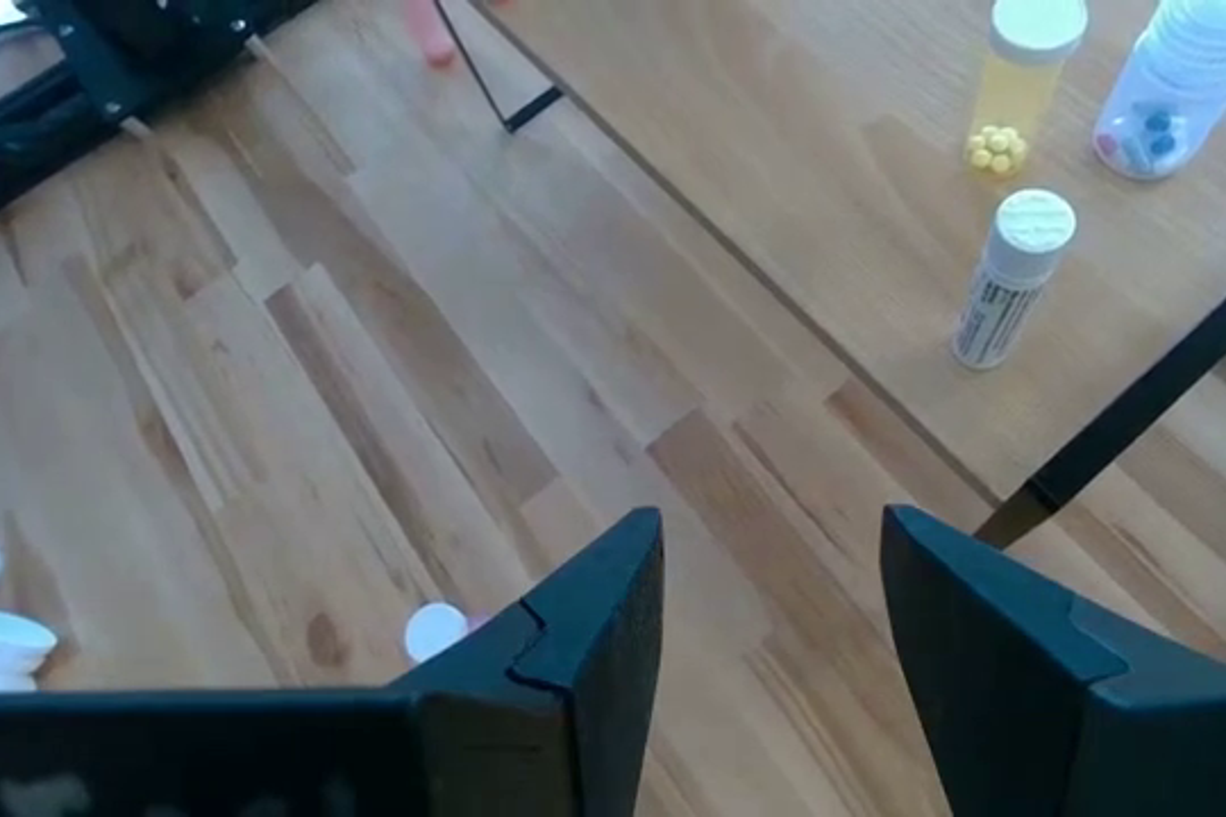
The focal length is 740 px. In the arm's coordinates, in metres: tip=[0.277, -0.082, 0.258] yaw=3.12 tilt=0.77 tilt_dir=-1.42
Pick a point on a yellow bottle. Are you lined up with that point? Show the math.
Yellow bottle: at (1029, 82)
Spot straight below the gripper: (828, 663)
Gap right in the picture: about 0.074 m
Gap up in the picture: about 0.155 m
Picture right, in the arm's axes = (cos(yaw), sin(yaw)) = (cos(3.12), sin(3.12)) = (-1.000, 0.022)
Picture up, in the arm's axes = (-sin(yaw), cos(yaw)) = (-0.022, -1.000)
Move = gap right * picture right + gap up * picture up = 0.074 * (-1.000, 0.022) + 0.155 * (-0.022, -1.000) = (-0.077, -0.153) m
Target = tip + move = (0.277, -0.082) + (-0.077, -0.153) = (0.200, -0.235) m
Length of the move = sqrt((-0.077)^2 + (-0.153)^2) = 0.171 m
Lined up (within 0.02 m)? 0.171 >= 0.02, so no
